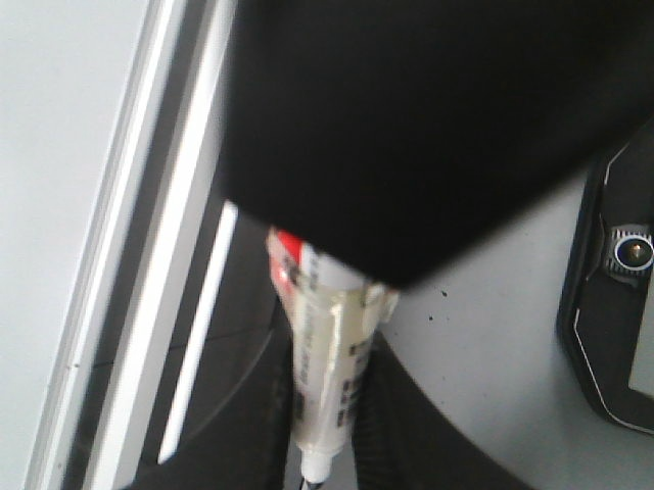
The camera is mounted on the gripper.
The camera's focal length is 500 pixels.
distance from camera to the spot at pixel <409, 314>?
39.4 in.
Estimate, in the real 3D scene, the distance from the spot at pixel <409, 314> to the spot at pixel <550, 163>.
37.7 in.
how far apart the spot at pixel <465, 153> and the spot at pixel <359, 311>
1.3 in.
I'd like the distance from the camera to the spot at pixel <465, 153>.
2.6 in.
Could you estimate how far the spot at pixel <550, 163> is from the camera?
2.9 in.
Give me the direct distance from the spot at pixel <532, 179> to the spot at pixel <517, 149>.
0.4 in.
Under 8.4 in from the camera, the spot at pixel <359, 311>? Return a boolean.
True
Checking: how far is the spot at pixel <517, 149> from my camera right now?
2.6 in.
